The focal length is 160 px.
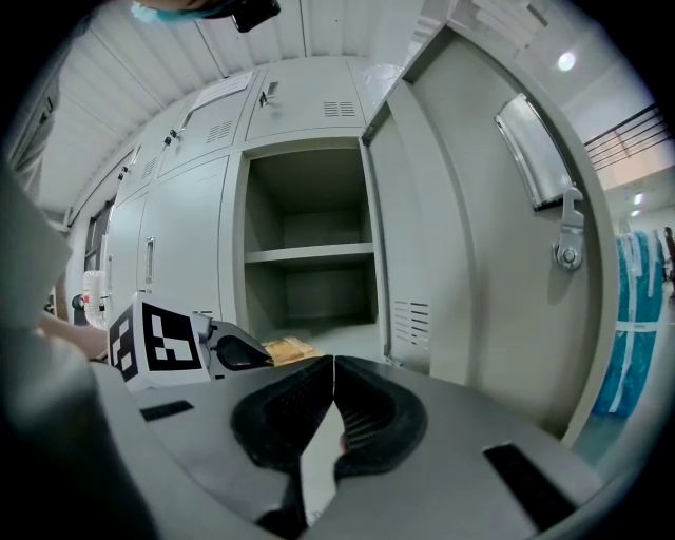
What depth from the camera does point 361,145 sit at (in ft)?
0.845

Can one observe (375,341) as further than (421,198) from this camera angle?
Yes

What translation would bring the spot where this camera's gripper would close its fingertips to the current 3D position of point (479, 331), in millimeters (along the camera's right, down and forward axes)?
(131, -2, 1)

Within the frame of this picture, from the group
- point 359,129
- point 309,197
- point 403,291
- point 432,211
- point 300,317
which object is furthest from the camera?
point 300,317

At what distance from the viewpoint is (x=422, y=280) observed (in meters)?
0.179

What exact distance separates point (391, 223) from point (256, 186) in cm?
33.9

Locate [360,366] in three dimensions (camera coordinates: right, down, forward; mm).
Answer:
(14, 57, 90)

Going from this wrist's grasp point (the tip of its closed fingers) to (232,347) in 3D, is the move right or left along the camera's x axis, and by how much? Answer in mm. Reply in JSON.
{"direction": "left", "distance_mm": 138}

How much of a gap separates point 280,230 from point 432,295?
0.571 metres

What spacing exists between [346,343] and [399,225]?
0.909ft

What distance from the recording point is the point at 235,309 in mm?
239

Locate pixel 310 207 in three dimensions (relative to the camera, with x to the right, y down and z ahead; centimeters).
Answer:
(-10.7, -26.4, 60.0)

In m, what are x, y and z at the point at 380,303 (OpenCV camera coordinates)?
(0.067, 0.047, 0.245)

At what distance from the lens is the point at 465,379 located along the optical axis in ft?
0.351

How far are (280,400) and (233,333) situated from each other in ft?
0.586

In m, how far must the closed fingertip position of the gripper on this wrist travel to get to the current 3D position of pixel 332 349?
0.241

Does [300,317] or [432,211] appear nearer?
[432,211]

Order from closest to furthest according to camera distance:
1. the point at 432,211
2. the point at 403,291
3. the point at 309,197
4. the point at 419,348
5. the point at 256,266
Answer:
the point at 432,211, the point at 419,348, the point at 403,291, the point at 256,266, the point at 309,197

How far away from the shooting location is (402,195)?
0.646 feet

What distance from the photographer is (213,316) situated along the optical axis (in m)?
0.237

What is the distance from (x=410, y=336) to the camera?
201 millimetres

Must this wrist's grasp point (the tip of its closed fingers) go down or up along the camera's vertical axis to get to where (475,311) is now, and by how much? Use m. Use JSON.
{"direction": "up", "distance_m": 0.020}

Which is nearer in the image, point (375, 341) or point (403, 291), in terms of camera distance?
point (403, 291)

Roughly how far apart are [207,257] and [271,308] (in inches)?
10.34

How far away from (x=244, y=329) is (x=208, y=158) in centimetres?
37.5

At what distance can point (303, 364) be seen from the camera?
0.305 ft

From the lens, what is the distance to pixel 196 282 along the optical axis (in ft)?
0.782
